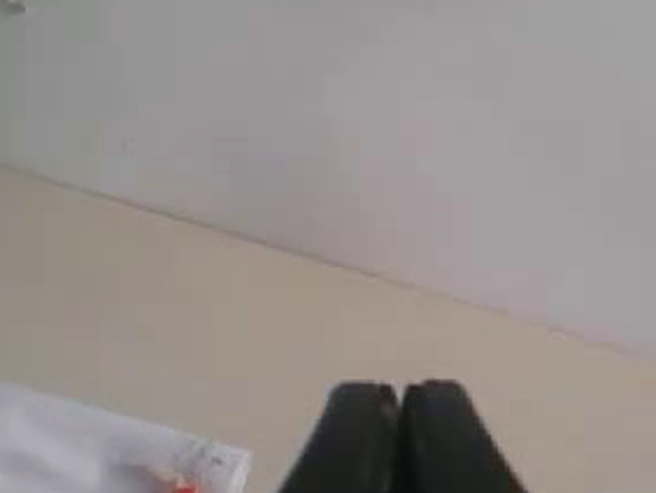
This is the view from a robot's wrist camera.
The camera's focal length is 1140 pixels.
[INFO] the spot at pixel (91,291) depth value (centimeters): 71.2
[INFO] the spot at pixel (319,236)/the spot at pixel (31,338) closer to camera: spot at pixel (31,338)
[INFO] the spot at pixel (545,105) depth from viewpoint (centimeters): 67.5
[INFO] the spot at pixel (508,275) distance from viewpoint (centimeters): 73.9
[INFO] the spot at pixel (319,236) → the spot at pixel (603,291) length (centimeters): 19.1
